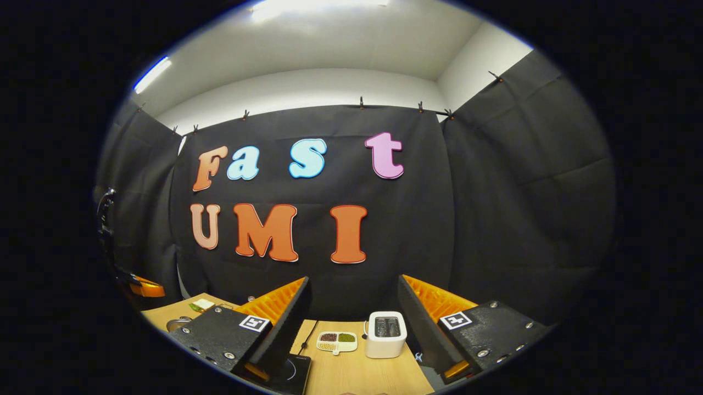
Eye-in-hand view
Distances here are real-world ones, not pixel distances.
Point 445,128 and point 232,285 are 206.8 centimeters apart.
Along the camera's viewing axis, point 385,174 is 103.2 centimeters out.
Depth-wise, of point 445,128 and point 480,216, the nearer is point 480,216.
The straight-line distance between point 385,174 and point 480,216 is 64.9 centimeters.
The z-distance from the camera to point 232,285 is 81.4 centimeters.
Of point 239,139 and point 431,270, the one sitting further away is point 239,139.
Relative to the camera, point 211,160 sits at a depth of 100.5 centimeters.
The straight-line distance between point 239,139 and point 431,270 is 169.6 centimeters.
